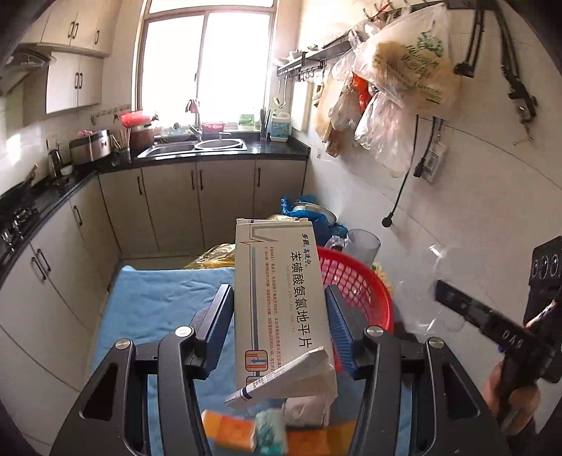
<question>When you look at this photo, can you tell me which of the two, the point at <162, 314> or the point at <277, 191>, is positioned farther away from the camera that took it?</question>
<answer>point at <277, 191></answer>
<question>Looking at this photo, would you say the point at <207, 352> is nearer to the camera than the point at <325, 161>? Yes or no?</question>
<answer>Yes.</answer>
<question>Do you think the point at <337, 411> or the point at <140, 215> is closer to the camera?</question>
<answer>point at <337, 411></answer>
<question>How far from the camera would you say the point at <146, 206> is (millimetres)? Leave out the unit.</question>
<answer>1234</answer>
